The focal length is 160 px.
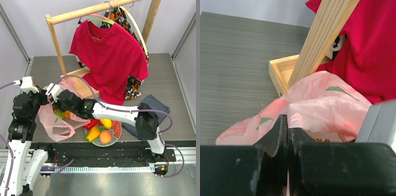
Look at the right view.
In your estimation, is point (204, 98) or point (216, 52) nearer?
point (204, 98)

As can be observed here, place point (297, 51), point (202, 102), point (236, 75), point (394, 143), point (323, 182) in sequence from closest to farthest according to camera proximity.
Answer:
1. point (323, 182)
2. point (394, 143)
3. point (202, 102)
4. point (236, 75)
5. point (297, 51)

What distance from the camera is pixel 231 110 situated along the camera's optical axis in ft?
1.38

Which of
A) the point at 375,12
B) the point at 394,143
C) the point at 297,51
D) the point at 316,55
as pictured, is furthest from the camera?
the point at 297,51

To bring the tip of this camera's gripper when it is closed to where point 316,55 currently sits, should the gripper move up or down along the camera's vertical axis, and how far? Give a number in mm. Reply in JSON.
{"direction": "up", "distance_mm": 92}

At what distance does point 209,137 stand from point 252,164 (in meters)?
0.41

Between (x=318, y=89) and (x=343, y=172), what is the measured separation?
0.19m

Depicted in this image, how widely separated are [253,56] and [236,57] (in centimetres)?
5.6

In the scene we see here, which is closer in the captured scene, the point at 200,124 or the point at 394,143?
the point at 394,143

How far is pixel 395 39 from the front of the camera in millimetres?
364

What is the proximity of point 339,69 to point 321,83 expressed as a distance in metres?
0.32

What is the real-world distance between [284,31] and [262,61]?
178 millimetres

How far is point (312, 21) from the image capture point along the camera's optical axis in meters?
0.64

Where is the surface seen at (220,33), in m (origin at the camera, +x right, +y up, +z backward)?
(-0.267, 0.224, -0.540)

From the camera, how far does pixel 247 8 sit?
572 millimetres

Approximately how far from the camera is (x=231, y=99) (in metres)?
0.44

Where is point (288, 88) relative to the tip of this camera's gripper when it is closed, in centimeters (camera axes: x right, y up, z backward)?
(-1.5, 4.5, -28.2)

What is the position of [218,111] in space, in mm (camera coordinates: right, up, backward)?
(-210, -36, -411)

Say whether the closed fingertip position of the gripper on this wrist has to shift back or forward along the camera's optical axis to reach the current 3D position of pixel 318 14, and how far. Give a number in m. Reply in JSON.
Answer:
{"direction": "forward", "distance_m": 0.090}

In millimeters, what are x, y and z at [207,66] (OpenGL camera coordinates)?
(-271, 94, -466)

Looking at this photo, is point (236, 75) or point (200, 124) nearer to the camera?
point (200, 124)

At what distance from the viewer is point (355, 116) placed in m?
0.19

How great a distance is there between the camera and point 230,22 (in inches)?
22.53

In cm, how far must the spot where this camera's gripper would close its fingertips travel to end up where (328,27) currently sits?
15.4

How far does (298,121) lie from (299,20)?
1.955 ft

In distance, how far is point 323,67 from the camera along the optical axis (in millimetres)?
556

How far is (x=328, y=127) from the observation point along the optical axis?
175 mm
